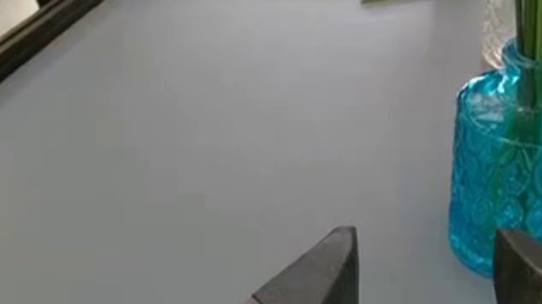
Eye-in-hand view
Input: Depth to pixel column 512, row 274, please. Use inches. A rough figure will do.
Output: 3 in
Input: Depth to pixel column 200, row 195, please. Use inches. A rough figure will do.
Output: 13 in
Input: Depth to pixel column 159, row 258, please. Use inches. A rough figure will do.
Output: 12 in
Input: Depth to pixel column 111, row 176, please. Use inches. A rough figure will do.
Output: 14 in
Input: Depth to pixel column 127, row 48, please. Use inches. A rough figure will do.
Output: 20 in
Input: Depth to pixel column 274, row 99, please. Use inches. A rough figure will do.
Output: 16 in
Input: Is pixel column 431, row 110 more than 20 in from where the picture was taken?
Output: no
